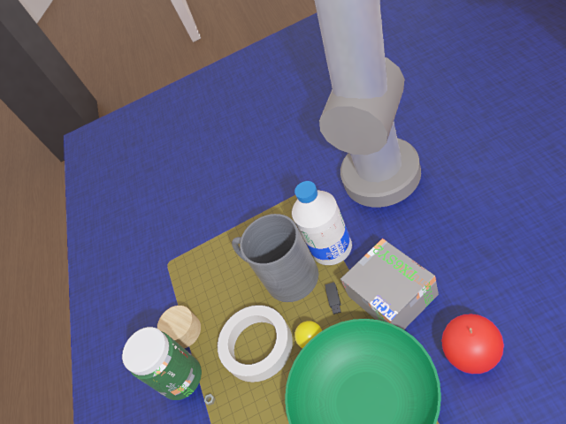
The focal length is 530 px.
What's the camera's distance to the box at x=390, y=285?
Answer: Looks like 0.712 m.
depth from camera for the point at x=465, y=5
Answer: Maybe 1.099 m.
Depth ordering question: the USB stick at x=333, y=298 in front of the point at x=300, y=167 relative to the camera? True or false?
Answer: True
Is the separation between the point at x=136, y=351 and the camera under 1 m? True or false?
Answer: True
